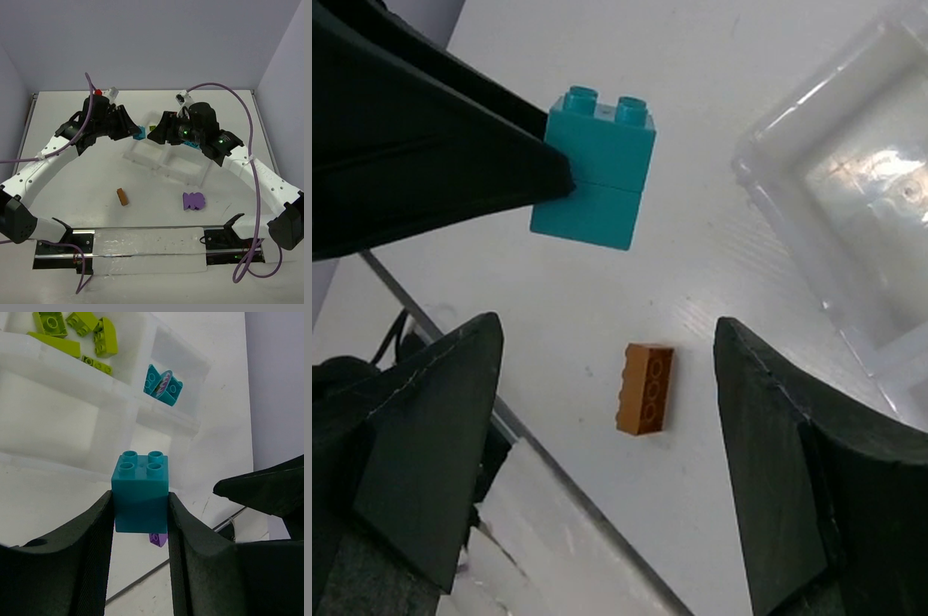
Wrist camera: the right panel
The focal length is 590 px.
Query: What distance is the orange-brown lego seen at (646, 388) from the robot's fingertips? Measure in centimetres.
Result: Approximately 28.2 cm
